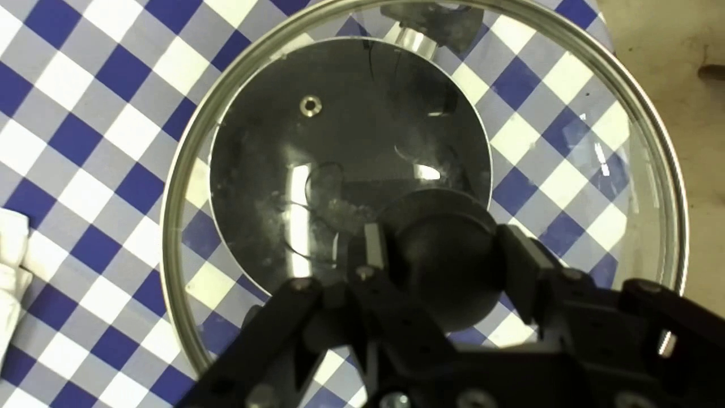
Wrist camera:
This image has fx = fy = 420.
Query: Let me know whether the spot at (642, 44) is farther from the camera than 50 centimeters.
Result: Yep
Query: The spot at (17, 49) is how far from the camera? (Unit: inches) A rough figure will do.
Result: 17 inches
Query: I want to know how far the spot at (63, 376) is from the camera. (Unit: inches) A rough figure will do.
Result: 20 inches
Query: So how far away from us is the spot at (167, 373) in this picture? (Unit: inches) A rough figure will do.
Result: 20 inches
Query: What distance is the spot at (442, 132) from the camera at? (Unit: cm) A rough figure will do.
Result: 23 centimeters
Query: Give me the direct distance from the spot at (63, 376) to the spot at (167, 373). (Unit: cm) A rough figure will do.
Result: 12 centimeters
